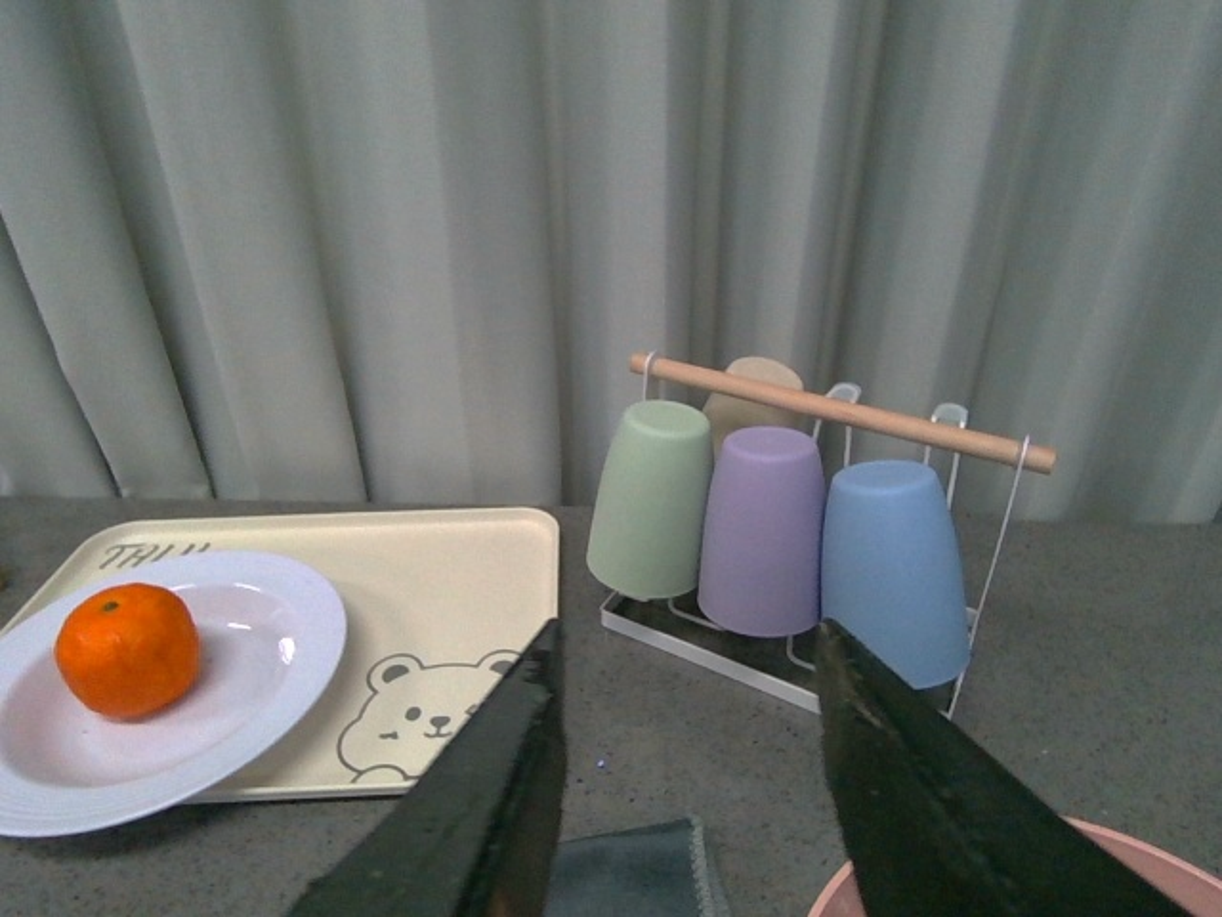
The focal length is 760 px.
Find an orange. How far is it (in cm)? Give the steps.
Location: (128, 640)
Edge pixels: (99, 591), (158, 709)
Apparent span = √((158 - 99)² + (709 - 591)²) = 132 px
Real span ≈ 7.7 cm
Depth = focal length · real span / apparent span = 760 · 7.7 / 132 = 44.3 cm
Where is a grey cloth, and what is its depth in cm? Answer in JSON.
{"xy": [652, 870], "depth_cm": 35.0}
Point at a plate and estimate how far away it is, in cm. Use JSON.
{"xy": [79, 768], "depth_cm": 42.1}
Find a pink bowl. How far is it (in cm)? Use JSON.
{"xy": [1190, 887], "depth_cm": 26.4}
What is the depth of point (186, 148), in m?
0.509
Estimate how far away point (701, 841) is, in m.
0.353
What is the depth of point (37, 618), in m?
0.487
